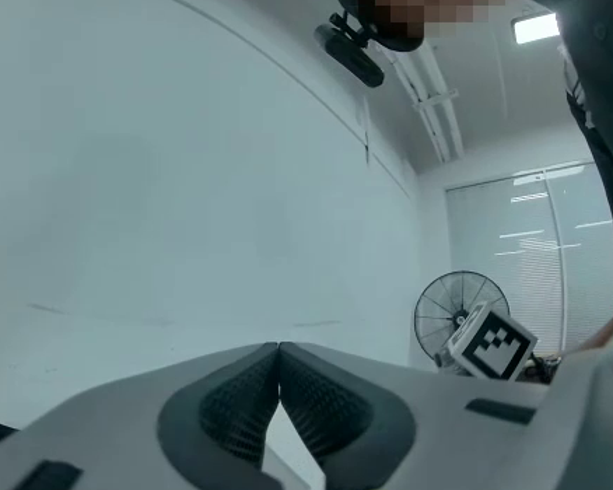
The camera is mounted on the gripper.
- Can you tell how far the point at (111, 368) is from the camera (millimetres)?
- The depth is 297 millimetres.
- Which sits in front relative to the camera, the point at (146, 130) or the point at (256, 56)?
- The point at (146, 130).
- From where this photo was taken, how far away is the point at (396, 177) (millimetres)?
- Approximately 1804 millimetres.
